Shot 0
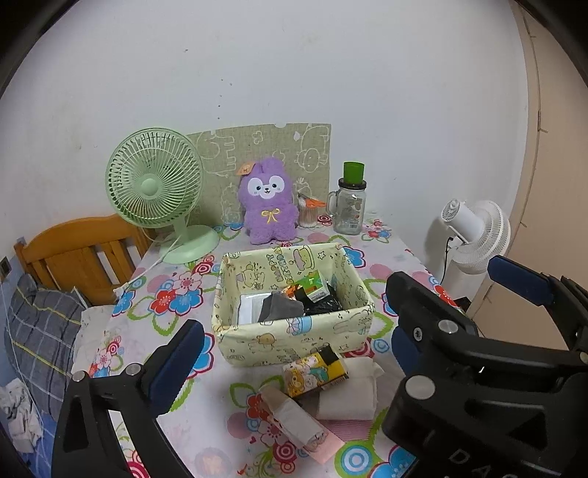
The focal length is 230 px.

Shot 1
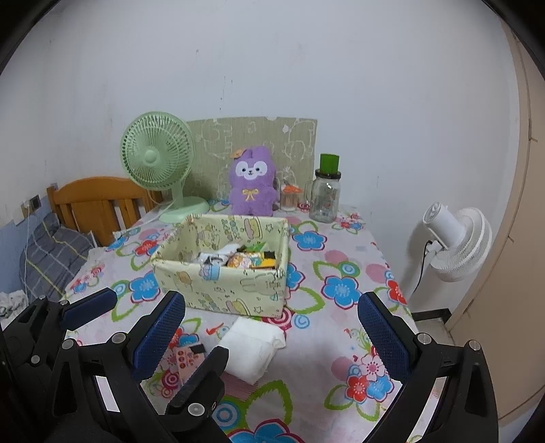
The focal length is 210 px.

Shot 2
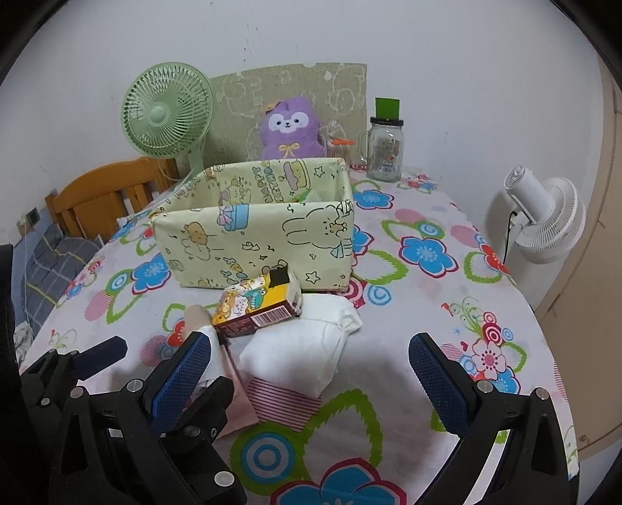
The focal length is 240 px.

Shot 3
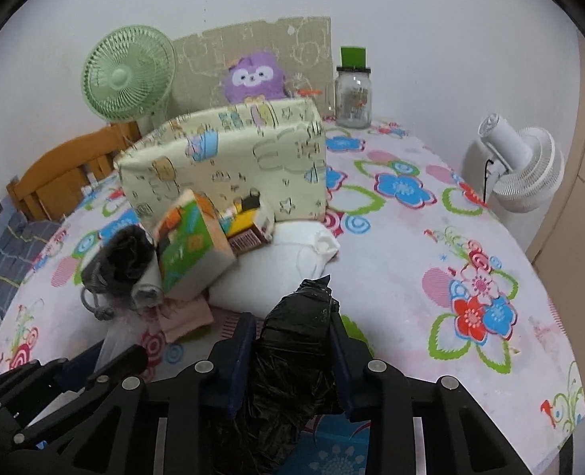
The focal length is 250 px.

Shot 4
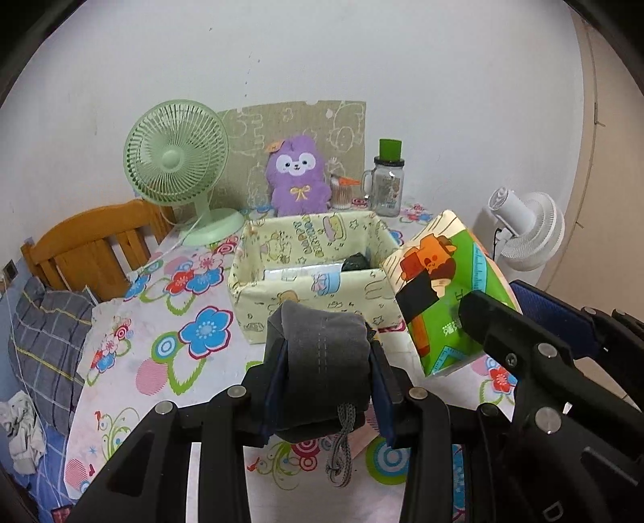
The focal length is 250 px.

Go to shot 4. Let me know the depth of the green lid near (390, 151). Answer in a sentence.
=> It's 19.2 inches away.
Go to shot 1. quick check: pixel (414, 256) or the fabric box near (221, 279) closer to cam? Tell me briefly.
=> The fabric box near (221, 279), by the look of it.
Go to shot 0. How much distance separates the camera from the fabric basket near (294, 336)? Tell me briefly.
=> 9.9 inches, roughly.
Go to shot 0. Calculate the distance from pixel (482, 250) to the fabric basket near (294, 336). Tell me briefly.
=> Roughly 28.3 inches in a straight line.
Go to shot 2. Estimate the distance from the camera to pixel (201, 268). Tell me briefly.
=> Estimated at 9.0 inches.
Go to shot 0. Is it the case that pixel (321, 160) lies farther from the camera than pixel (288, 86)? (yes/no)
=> yes
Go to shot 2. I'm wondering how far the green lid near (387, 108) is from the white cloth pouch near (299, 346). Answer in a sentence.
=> I get 18.5 inches.
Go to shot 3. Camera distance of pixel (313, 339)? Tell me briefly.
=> Maybe 4.0 inches.
